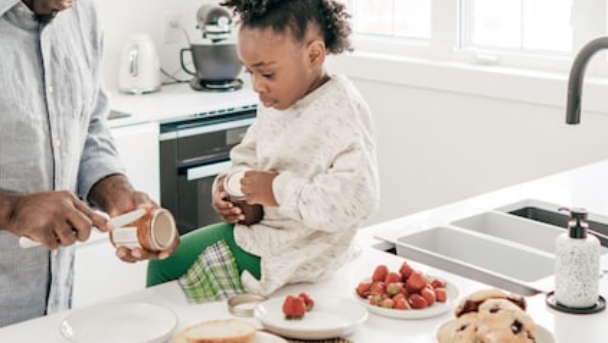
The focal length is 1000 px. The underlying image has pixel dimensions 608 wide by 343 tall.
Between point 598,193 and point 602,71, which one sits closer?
point 598,193

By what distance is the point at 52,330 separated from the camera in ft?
5.41

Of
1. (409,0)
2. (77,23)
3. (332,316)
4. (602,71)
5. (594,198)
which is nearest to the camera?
(332,316)

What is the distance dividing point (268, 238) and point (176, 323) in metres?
0.31

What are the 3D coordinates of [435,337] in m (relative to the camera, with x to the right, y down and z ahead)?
(0.21, 0.26, 1.59)

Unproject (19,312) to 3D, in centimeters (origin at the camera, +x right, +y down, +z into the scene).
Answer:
(-56, 27, 193)

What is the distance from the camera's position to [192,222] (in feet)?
12.4

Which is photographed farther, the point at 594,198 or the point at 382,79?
the point at 382,79

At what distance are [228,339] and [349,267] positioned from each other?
0.51 metres

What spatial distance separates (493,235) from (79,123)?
1036mm

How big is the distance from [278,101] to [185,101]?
2.00m

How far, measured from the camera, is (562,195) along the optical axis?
8.44ft

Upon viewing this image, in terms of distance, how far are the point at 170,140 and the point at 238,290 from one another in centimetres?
190

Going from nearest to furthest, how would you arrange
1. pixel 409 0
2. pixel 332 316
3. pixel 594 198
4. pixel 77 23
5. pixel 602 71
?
pixel 332 316 → pixel 77 23 → pixel 594 198 → pixel 602 71 → pixel 409 0

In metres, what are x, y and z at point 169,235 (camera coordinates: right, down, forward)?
(-0.23, 0.11, 1.71)

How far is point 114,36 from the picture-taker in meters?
4.14

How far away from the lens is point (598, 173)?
9.13 ft

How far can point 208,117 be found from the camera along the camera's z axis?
380 cm

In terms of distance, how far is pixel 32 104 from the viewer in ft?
6.14

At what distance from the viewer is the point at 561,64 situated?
130 inches

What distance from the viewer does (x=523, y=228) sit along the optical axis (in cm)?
239

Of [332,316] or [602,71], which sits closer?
[332,316]

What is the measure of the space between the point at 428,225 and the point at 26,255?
917 mm
